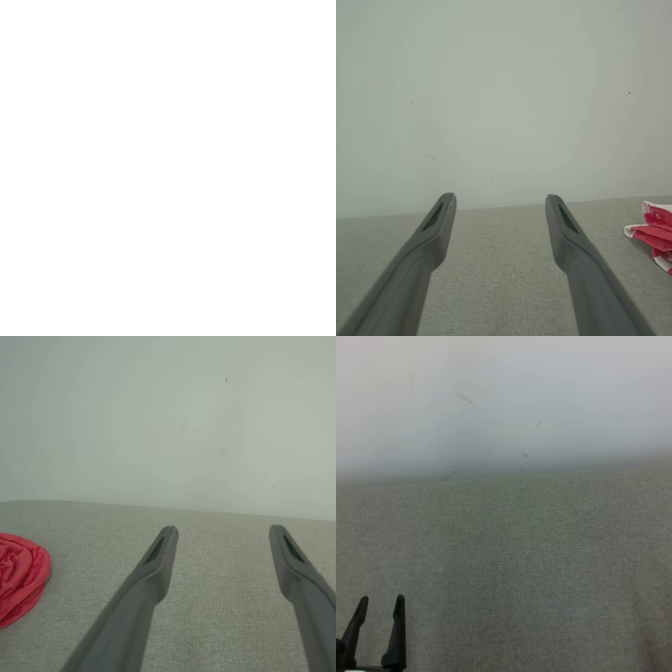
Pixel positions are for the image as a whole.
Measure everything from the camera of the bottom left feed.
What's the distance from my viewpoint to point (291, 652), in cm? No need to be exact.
18 centimetres

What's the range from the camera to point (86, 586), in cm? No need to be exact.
25 centimetres

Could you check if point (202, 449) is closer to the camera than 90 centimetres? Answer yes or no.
Yes

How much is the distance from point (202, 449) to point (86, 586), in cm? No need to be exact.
43 centimetres

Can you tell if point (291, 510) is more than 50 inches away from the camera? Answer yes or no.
No

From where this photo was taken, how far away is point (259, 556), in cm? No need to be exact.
30 centimetres

